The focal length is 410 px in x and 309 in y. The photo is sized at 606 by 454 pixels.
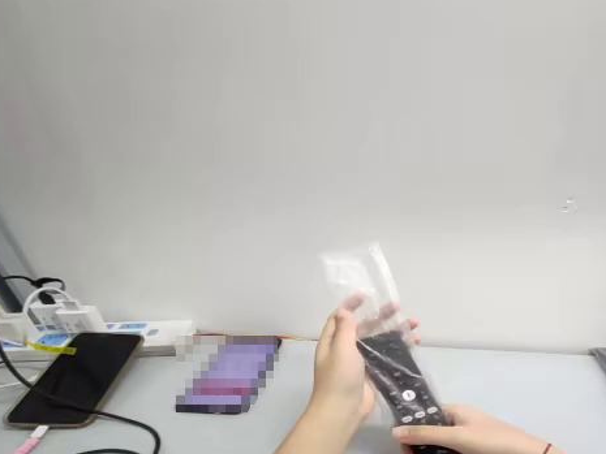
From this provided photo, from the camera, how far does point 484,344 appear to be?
53.1 centimetres

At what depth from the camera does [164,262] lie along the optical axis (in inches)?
26.83

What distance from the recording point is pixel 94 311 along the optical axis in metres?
0.569

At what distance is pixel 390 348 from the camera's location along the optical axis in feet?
1.104

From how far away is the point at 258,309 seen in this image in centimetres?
62.1

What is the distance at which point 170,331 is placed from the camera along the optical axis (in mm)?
582

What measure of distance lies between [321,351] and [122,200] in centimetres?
51.3

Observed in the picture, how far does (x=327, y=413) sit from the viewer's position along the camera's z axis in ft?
0.928

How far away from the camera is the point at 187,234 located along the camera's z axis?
684 millimetres

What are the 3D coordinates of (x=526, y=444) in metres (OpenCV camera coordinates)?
(0.169, 0.218, 0.253)

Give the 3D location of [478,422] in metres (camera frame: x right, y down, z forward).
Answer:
(0.144, 0.214, 0.290)

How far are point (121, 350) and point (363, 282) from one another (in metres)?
0.379

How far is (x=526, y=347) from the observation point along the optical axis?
20.21 inches

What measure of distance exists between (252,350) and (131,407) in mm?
151

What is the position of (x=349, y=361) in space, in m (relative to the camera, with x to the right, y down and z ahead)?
(0.036, 0.144, 0.317)
